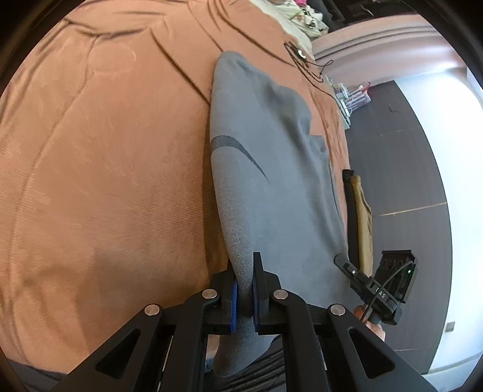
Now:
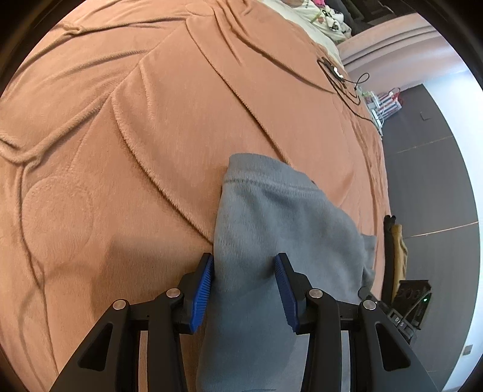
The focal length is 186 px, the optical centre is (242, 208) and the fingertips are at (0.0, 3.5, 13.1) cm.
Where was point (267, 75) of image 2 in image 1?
[238, 42]
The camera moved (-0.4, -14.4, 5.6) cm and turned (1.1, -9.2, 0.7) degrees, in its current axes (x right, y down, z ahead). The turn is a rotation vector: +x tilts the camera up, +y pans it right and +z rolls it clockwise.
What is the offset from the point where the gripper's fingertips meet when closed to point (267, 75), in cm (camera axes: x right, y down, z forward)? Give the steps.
Same point in image 1: (238, 42)
Lens distortion: too large to triangulate
Depth ~ 21.3 cm
Right of the camera ~ 3.5 cm
Down from the camera ~ -19.0 cm
From the fingertips = (right, down, depth) - fingertips = (3.5, -19.0, 21.3) - (0.0, 3.5, 13.1) = (3.5, -22.5, 8.2) cm
Between the fingers? no
